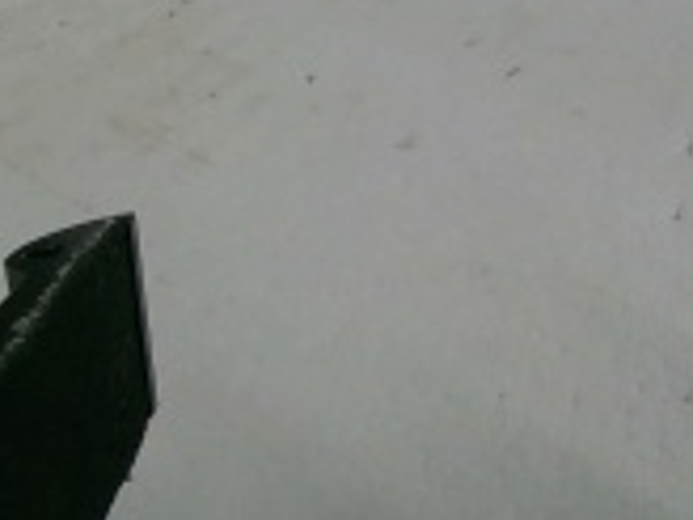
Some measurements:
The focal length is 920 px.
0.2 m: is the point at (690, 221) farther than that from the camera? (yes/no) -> no
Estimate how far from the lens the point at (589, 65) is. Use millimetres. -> approximately 197 mm
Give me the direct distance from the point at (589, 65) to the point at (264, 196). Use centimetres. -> approximately 7.8 cm
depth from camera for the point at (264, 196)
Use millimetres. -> approximately 178 mm
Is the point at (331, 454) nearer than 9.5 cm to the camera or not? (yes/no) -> no
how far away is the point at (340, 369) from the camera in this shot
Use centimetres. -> approximately 14.9 cm
